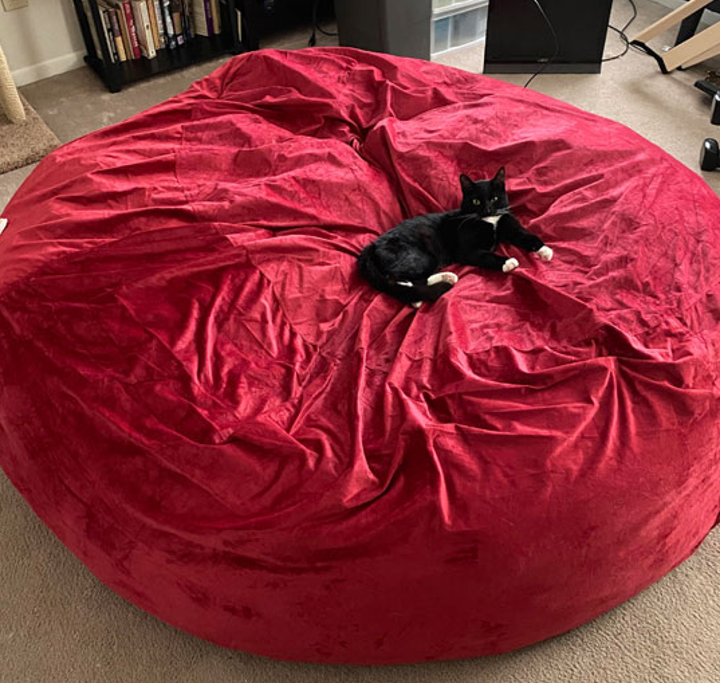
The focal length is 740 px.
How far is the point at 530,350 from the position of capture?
1.34 meters

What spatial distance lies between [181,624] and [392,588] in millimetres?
384

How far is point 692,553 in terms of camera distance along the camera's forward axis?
4.53 ft

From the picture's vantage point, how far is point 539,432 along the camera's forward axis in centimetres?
119

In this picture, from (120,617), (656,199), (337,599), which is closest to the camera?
(337,599)

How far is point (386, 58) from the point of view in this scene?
6.72 ft

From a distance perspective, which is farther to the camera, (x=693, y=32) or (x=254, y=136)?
(x=693, y=32)

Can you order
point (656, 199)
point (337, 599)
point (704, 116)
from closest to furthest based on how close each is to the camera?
1. point (337, 599)
2. point (656, 199)
3. point (704, 116)

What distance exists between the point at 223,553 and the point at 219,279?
1.83 feet

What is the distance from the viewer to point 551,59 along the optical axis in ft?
8.84

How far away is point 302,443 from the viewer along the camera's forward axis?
3.97ft

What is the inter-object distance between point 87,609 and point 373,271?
2.71 feet

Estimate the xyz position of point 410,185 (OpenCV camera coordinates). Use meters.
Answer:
(0.12, -0.35, 1.68)

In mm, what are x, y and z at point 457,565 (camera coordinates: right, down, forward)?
(146, 334, 1106)

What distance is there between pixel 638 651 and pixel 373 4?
2161mm

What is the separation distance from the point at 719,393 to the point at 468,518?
1.69 feet

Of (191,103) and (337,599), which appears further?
(191,103)

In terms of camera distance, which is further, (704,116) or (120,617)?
(704,116)

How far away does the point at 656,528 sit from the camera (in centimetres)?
120

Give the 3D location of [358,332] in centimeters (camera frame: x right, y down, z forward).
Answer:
(0, -2, 140)

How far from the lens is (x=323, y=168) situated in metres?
1.67

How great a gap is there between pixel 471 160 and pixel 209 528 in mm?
1060

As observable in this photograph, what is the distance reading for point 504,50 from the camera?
8.88 feet
